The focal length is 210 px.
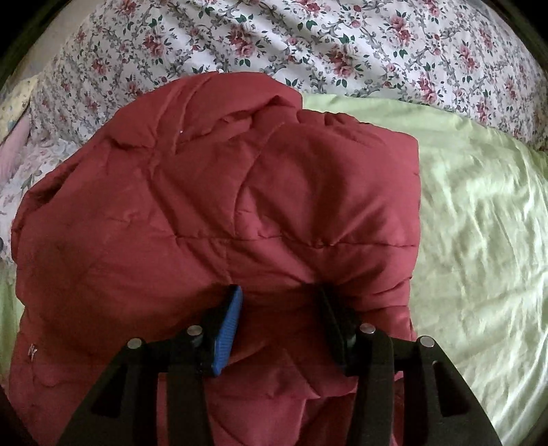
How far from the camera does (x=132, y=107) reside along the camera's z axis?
188 millimetres

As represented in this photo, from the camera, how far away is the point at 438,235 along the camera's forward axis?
0.450ft

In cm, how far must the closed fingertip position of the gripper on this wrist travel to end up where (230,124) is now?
14.7

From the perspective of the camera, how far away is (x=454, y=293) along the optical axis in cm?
11.1

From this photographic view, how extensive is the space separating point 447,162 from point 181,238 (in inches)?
10.76

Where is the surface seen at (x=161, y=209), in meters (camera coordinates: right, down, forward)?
(-0.085, -0.019, 0.137)

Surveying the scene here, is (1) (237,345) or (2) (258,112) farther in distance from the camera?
(2) (258,112)

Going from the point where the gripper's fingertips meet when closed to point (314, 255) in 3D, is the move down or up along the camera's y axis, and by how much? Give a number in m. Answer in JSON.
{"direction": "up", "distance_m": 0.026}

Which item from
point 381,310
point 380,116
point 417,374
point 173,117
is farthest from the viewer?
point 380,116

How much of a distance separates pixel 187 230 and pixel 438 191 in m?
0.22

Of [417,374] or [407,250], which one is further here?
[407,250]

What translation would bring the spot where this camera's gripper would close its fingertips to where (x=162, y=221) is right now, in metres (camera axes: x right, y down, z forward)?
(-0.083, -0.046, 0.004)

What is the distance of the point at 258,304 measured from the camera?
0.367 feet

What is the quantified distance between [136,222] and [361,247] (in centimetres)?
15.4

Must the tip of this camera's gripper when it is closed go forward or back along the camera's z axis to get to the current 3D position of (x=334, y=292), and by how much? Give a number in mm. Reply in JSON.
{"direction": "back", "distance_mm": 26}

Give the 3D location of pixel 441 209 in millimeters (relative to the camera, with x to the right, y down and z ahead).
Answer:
(148, -23, 147)

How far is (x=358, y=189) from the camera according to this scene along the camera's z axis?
0.10 metres

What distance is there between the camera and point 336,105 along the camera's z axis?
0.797ft

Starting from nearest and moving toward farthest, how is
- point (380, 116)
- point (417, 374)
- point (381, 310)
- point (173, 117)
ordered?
point (417, 374) < point (381, 310) < point (173, 117) < point (380, 116)

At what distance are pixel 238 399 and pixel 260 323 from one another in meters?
0.04

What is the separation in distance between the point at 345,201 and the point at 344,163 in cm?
2.1

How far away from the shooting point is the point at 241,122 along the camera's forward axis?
16.9cm

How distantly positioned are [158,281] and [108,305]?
47 mm

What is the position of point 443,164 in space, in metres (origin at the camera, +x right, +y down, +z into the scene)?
(0.183, -0.078, 0.171)

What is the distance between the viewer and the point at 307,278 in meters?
0.11

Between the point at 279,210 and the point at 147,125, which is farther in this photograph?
the point at 147,125

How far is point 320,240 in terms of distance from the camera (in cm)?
10.3
